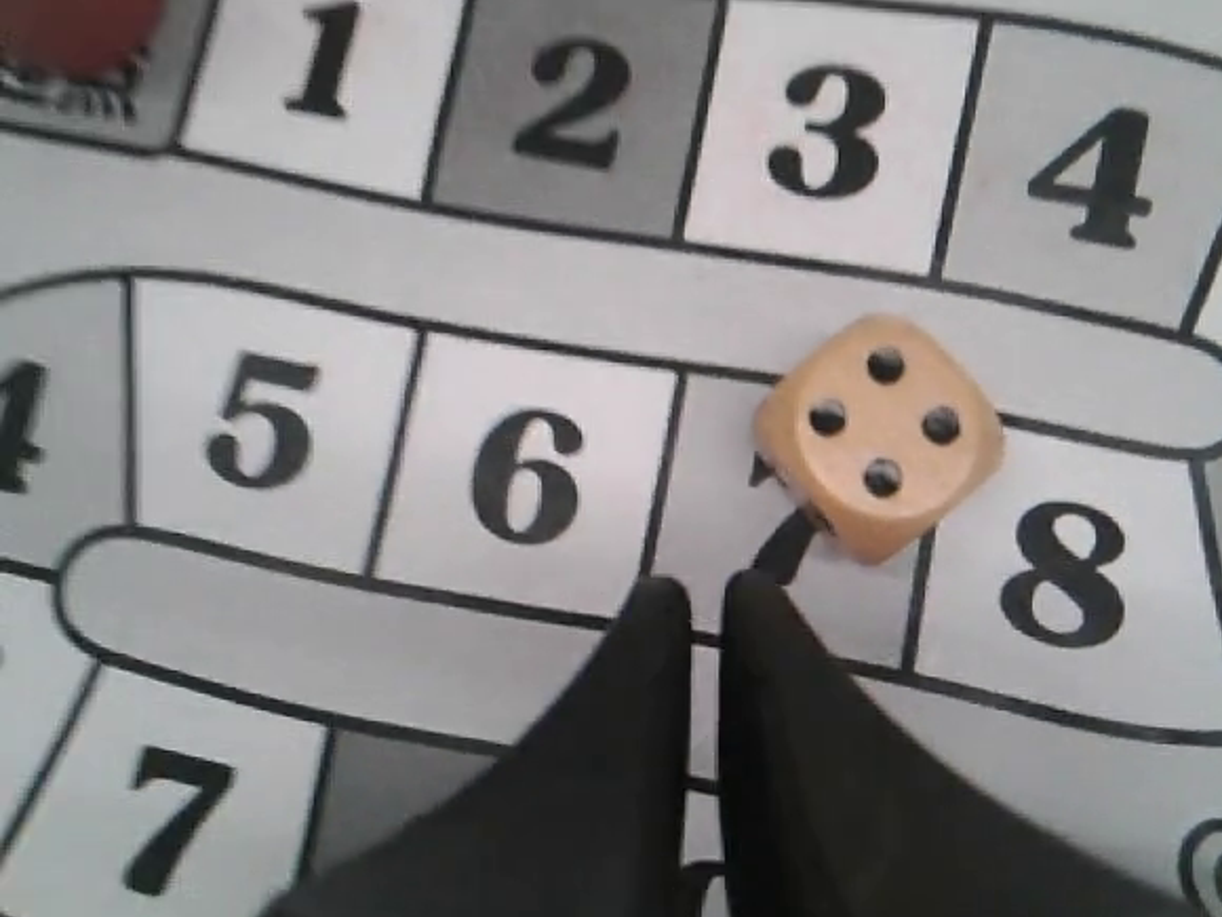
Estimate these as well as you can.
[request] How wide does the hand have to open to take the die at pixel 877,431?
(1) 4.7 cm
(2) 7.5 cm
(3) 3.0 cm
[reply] 3
